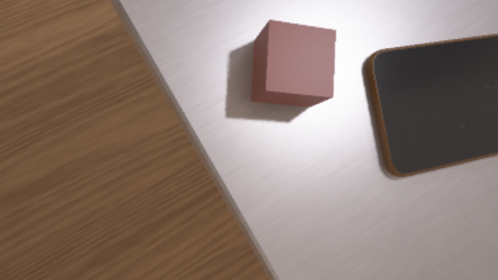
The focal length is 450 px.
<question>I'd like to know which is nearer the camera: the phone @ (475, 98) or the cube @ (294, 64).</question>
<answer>the cube</answer>
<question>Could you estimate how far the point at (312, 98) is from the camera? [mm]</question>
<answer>about 225 millimeters</answer>
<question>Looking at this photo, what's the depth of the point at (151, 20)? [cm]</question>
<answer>about 24.0 centimeters</answer>
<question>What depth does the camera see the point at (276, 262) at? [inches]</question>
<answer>about 9.6 inches</answer>
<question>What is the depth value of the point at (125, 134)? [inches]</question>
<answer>about 37.3 inches</answer>
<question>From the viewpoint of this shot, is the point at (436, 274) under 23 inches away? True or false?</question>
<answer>true</answer>
